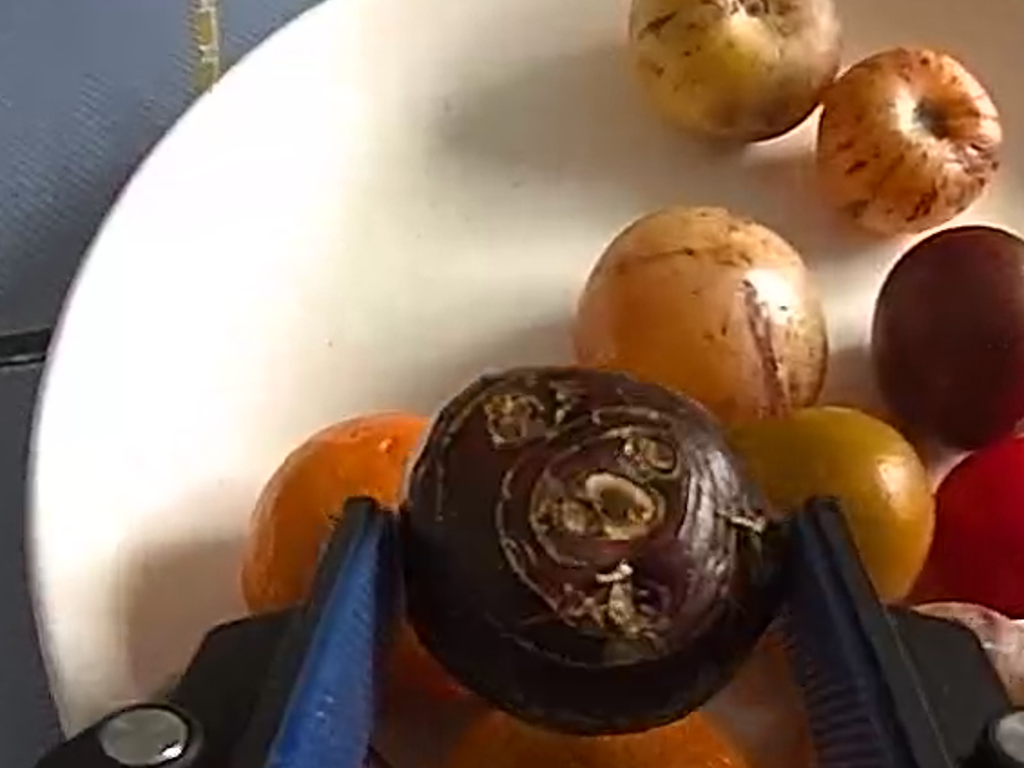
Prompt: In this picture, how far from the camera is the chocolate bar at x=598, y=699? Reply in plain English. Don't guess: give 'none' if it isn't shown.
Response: none

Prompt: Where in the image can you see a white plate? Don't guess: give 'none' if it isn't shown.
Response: x=171, y=218

